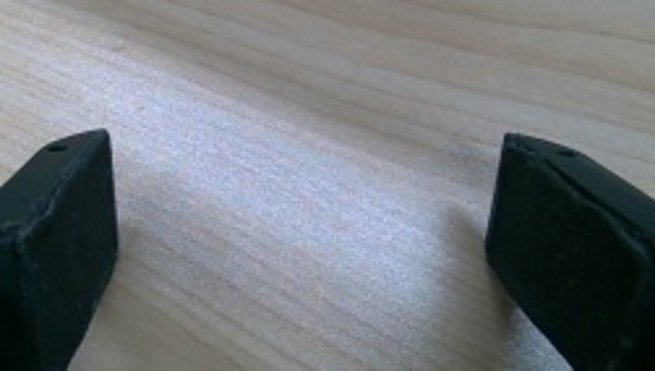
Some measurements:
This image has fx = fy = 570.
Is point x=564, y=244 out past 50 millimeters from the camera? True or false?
true
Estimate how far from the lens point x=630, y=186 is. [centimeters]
7.8 centimeters
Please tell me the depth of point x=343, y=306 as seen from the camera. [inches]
4.0 inches
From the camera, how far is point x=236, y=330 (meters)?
0.099 meters
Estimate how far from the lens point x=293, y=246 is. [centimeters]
10.6 centimeters
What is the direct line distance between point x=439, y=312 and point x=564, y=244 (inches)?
1.3 inches
